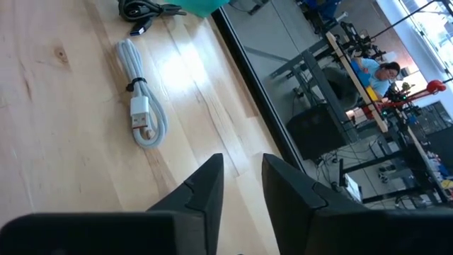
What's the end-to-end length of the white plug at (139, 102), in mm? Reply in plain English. The estimated length of the white plug at (139, 102) is 26 millimetres.
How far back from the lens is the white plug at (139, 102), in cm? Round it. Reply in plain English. From the viewpoint of this photo, the white plug at (139, 102) is 19 centimetres away.
